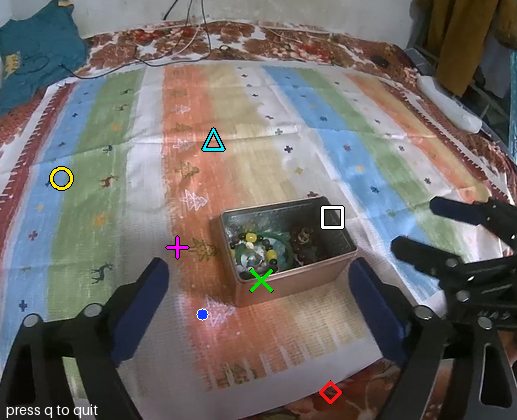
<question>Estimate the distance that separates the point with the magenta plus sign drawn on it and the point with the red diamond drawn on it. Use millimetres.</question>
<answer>248</answer>
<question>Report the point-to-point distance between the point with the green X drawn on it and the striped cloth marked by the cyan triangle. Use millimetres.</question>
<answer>311</answer>
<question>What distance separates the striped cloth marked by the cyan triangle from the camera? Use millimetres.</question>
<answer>452</answer>
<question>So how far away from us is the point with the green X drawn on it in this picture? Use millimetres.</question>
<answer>231</answer>
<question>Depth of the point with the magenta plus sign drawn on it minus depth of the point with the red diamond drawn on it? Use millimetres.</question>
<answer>102</answer>
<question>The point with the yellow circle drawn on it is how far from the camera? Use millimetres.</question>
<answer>336</answer>
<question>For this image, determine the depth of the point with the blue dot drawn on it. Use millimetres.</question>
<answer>253</answer>
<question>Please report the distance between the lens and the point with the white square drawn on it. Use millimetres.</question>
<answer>303</answer>
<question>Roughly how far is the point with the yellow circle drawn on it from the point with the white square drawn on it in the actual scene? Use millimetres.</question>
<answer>449</answer>
